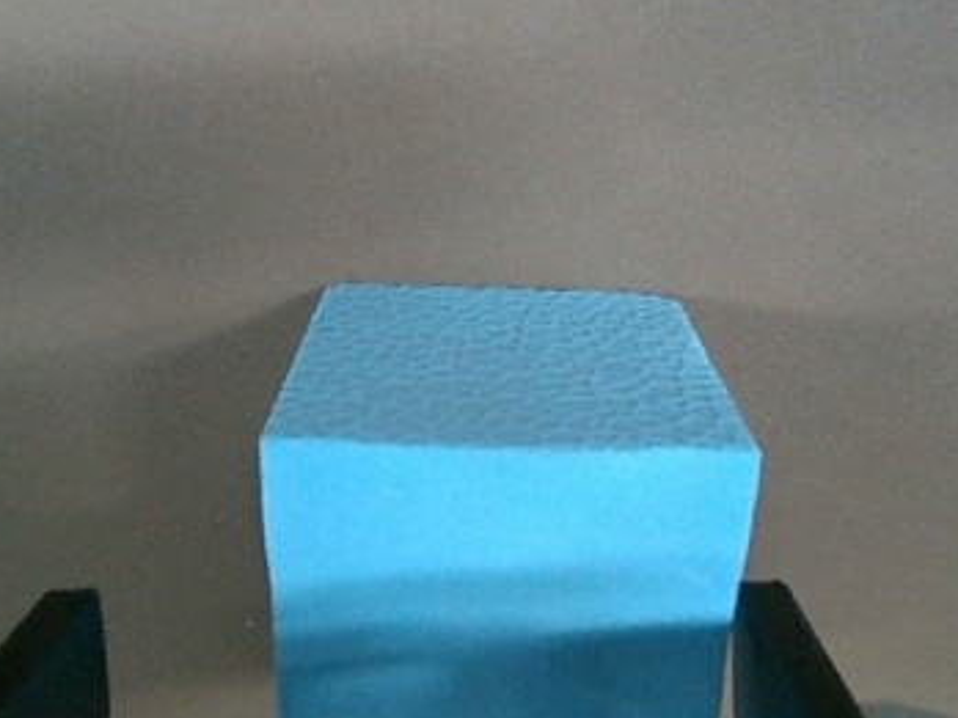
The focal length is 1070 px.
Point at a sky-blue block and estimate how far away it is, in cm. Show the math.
Pixel: (513, 474)
Edge pixels: (270, 569), (735, 582)
Apparent span = √((735 − 270)² + (582 − 569)²) = 465 px
Actual span ≈ 5.5 cm
Distance = focal length × actual span / apparent span = 1070 × 5.5 / 465 = 12.7 cm
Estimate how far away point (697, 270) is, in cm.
17.8
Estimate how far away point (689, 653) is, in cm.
12.9
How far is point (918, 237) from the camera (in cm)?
17.7
